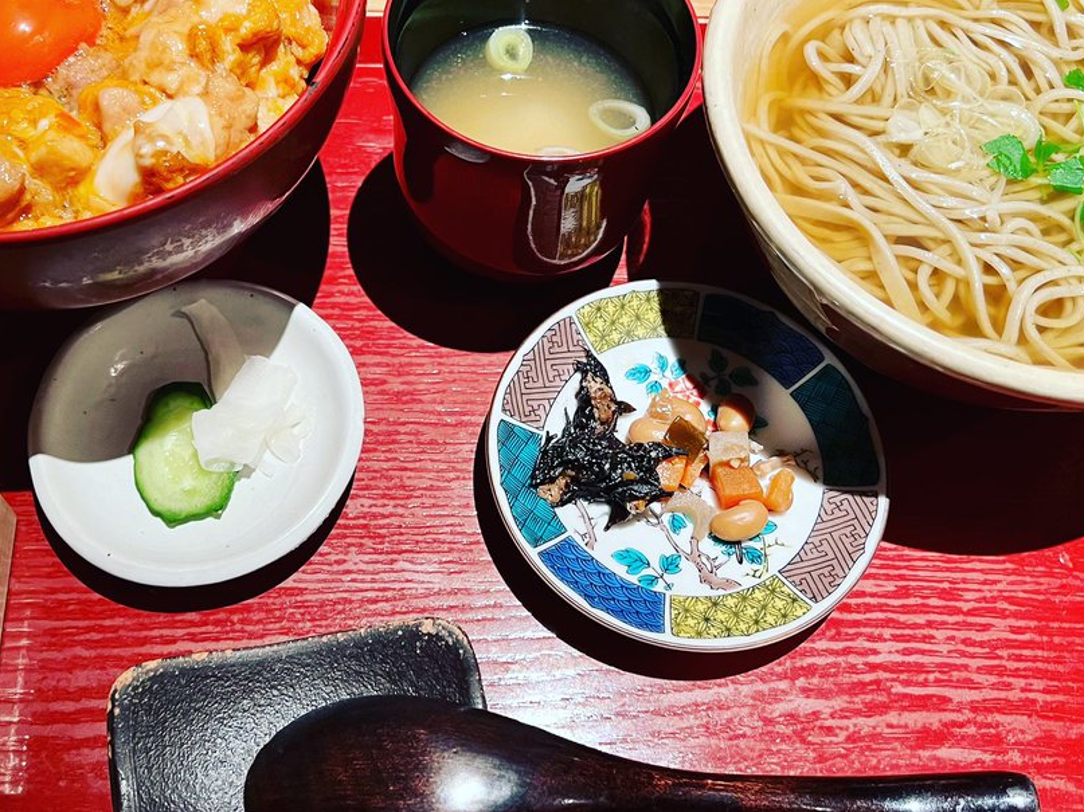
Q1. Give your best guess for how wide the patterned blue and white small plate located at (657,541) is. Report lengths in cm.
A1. About 10.3 centimeters.

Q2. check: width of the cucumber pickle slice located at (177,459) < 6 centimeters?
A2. Yes

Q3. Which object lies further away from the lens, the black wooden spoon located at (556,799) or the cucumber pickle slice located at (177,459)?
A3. The cucumber pickle slice.

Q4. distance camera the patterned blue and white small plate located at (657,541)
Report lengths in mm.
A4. I'd estimate 309 millimeters.

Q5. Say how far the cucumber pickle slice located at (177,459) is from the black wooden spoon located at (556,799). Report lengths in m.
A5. 0.125 meters

